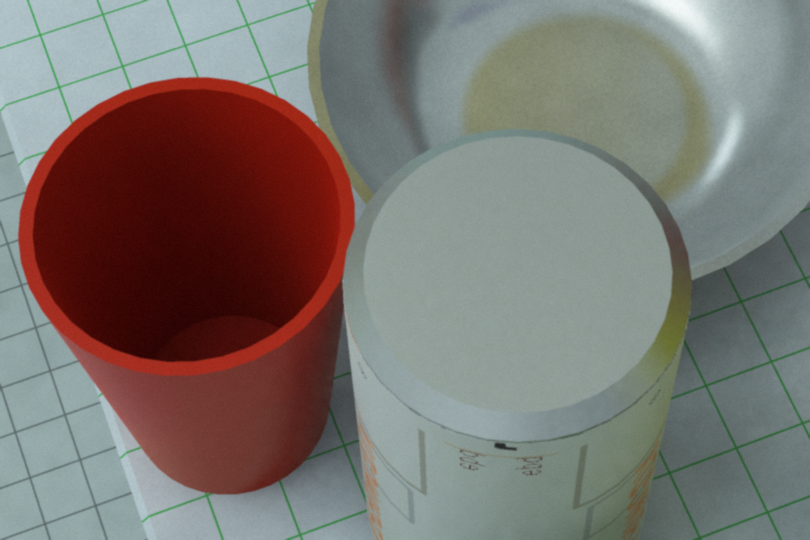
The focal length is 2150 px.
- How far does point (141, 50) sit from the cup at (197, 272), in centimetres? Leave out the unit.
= 8.5
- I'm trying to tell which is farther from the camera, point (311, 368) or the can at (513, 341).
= point (311, 368)
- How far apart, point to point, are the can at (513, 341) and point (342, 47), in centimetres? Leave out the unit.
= 16.3
